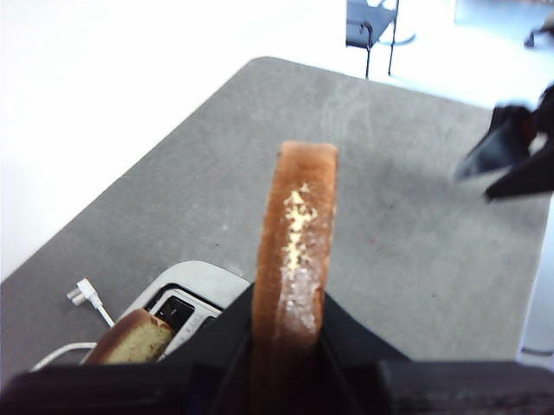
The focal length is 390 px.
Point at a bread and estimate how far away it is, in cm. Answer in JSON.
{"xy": [295, 246], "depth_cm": 8.6}
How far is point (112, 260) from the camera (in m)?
0.705
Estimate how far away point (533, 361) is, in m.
1.189
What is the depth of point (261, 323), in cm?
8.7
